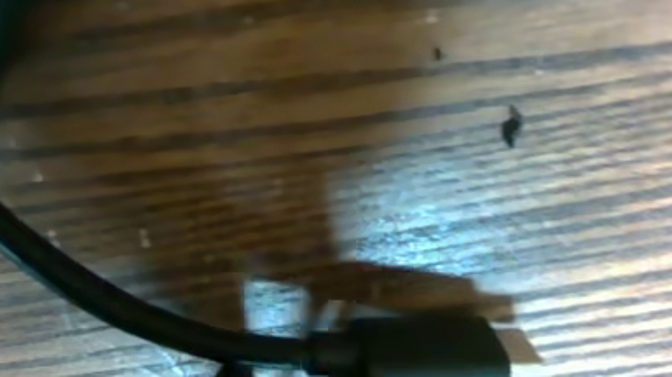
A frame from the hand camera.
how far the point at <543, 253> from the plug at <430, 353>
Roughly is fine. Tell me briefly. About 0.02 m, straight-line.
Work out how far the plug at <430, 353> is from the camera's viewpoint. Roughly is fine. Tell me briefly. About 0.09 m.
What distance separates the point at <489, 358> from the camera? Roughly is fine. Answer in a sentence. It's 0.09 m away.
How much distance separates the camera from the point at <114, 121>? Roughly is fine. Answer in a sentence. Its depth is about 0.07 m.
In three-dimensional space, how far apart are the point at <480, 18> and the point at <302, 156>? Roughly is fine. Answer in a sentence. I get 0.03 m.
How far does the point at <302, 156> lie from the point of view of this shot? Roughly is fine. Answer in a sentence. The point at <302, 156> sits about 0.08 m away.
Work out how far the point at <91, 320> is from the camera's viewpoint. Roughly is fine. Answer in a sentence. That's 0.09 m.
How far from the camera would you say the point at <543, 253> is? Roughly is fine. Tell me briefly. Around 0.09 m.
